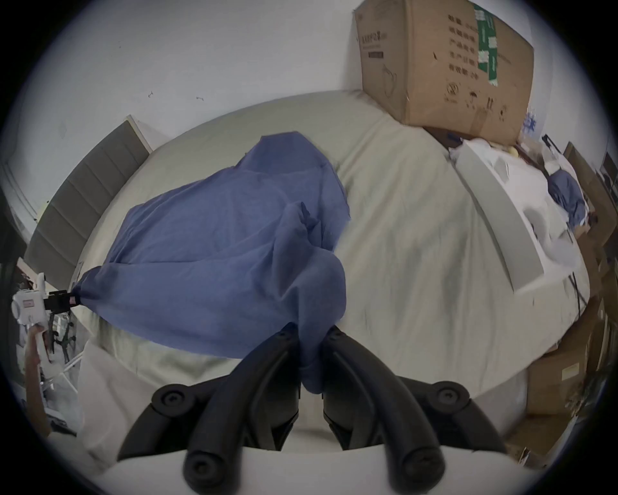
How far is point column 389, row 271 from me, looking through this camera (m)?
Point column 389, row 271 has a depth from the camera of 0.189 m.
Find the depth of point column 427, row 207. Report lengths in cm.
Seen from the camera, point column 427, row 207 lies at a depth of 22.7 cm.
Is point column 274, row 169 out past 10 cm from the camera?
Yes
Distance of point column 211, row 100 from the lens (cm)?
Measured from the camera, point column 211, row 100 is 75.4 cm away.
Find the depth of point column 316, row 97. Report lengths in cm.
Point column 316, row 97 appears at a camera distance of 66.6 cm.
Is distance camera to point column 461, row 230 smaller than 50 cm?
Yes
